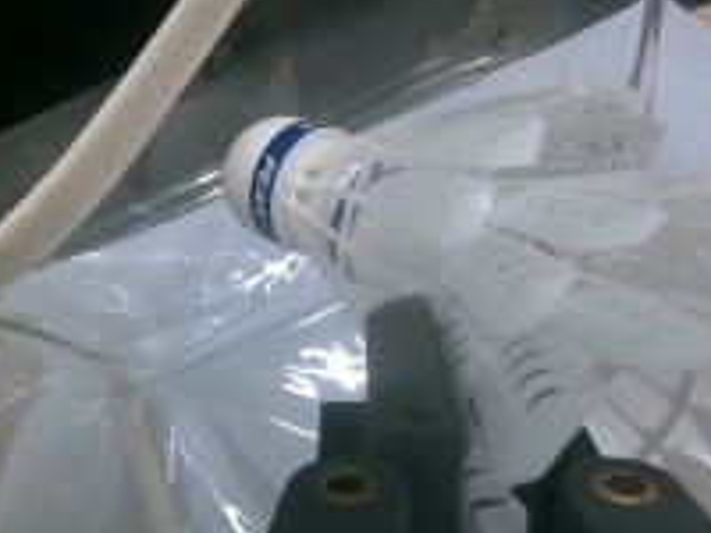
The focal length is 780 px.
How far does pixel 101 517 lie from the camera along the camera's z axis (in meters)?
0.29

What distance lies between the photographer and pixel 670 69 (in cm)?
39.8

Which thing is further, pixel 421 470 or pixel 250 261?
pixel 250 261

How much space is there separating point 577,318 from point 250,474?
0.21m

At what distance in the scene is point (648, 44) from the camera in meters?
0.29

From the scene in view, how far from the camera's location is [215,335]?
332 millimetres

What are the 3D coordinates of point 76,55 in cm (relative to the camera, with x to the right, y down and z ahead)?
(-47.8, -36.1, 135.3)

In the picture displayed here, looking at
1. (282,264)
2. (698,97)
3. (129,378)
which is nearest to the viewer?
(129,378)

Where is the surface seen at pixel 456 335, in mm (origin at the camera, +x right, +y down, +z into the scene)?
(14, 9, 104)

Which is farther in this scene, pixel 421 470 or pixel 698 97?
pixel 698 97

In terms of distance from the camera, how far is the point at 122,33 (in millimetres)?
1371

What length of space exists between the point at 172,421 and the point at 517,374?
241 mm

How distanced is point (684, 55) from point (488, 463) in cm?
38.3

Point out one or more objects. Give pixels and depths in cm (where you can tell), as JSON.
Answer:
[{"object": "clear plastic bag", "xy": [151, 403]}, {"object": "shuttlecock", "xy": [506, 250], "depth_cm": 12.8}]

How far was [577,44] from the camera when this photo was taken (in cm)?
41.9

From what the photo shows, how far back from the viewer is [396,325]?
0.331 ft

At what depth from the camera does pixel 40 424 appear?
313 mm
